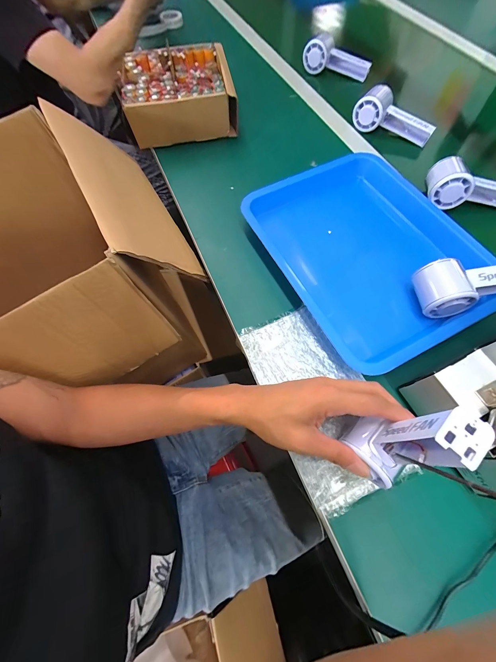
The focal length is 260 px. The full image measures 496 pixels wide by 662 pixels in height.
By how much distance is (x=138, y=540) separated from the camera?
0.344 metres

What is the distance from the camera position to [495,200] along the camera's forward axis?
443mm

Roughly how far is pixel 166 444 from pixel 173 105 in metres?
0.587

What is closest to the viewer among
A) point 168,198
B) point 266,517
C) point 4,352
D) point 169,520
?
point 4,352

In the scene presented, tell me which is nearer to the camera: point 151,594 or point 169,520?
point 151,594

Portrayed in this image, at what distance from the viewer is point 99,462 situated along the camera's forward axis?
353 mm

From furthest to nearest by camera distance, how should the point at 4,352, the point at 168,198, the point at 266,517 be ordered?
the point at 168,198 → the point at 266,517 → the point at 4,352

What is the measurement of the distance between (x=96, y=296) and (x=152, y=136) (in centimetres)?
39.1

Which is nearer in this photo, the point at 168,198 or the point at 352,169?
the point at 352,169

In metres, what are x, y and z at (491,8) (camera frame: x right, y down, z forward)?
(0.891, -1.179, 0.966)

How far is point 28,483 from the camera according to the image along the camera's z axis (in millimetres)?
239

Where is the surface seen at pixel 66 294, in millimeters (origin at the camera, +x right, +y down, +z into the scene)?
(-197, -39, 286)

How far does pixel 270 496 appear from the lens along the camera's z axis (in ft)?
1.593

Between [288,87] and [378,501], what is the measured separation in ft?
2.581

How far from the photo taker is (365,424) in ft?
0.889

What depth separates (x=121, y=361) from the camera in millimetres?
386

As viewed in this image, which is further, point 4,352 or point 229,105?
point 229,105

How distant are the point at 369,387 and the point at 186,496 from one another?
32.9 cm

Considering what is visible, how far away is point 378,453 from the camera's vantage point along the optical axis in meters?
0.244

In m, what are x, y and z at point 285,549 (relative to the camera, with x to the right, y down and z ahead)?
(0.065, 0.375, 0.454)

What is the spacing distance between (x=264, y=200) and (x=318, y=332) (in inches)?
9.19

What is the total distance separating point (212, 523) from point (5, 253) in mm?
659

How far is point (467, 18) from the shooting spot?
1000 mm
